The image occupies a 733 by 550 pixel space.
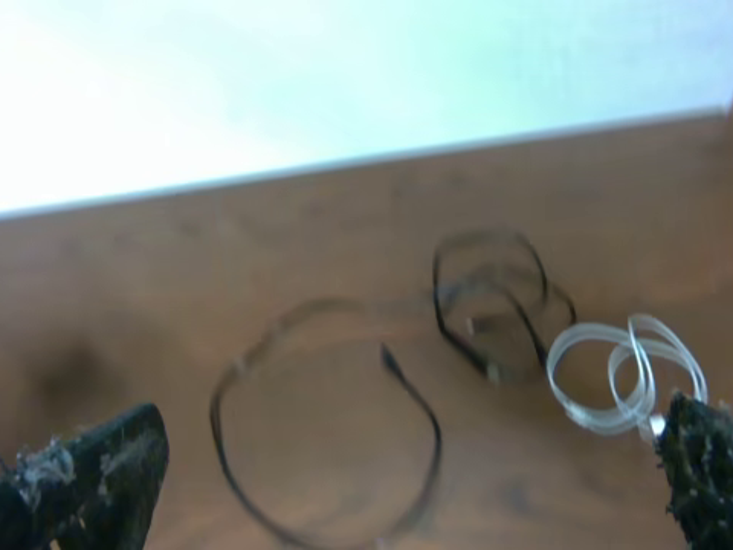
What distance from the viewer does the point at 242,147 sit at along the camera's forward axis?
0.79 metres

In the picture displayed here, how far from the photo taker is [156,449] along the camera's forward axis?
0.308 ft

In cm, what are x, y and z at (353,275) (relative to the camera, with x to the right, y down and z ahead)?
(-1.6, 0.1, 67.8)

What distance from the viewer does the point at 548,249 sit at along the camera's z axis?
25.40 inches

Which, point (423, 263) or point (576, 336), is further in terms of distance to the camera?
point (423, 263)

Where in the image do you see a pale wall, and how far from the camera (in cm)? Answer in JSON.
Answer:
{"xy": [301, 92], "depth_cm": 72.0}

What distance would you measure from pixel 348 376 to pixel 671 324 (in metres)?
0.38

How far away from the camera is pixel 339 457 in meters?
0.53

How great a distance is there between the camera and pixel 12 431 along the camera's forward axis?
62.1cm

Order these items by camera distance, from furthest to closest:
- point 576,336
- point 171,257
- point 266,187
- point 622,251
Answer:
point 266,187 > point 171,257 > point 622,251 > point 576,336

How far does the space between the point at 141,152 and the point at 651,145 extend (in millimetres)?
793

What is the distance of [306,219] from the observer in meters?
0.77

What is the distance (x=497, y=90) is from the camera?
725 millimetres

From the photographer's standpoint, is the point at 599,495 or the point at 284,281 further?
the point at 284,281

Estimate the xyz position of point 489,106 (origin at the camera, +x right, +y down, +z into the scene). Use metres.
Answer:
(0.188, -0.258, 0.743)

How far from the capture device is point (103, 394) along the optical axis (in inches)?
24.83

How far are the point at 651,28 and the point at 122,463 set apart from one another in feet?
2.66

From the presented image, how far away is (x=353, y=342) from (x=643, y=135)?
56.3cm
